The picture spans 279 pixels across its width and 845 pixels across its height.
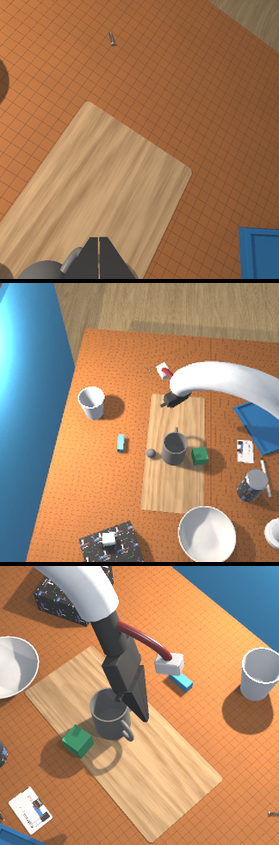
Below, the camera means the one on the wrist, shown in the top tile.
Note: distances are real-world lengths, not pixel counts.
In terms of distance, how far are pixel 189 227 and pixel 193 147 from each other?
12.6 cm

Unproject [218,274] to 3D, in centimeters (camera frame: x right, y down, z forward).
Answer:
(11.3, 20.0, 32.9)

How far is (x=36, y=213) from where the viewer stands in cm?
25.1

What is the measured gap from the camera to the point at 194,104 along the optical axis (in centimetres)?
38.7

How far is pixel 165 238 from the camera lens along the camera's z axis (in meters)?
0.312

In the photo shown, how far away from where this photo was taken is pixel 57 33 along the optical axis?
1.062 ft

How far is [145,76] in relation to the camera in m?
0.364

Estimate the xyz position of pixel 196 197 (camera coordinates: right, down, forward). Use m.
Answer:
(0.085, 0.092, 0.346)

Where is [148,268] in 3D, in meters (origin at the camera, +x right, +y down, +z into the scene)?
(0.011, 0.179, 0.292)

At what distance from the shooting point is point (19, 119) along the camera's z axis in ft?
0.892

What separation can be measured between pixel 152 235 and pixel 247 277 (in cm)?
15.4

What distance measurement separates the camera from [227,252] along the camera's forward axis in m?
0.343

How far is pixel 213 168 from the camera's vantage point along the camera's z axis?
37.1cm

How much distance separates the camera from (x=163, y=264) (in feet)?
0.990
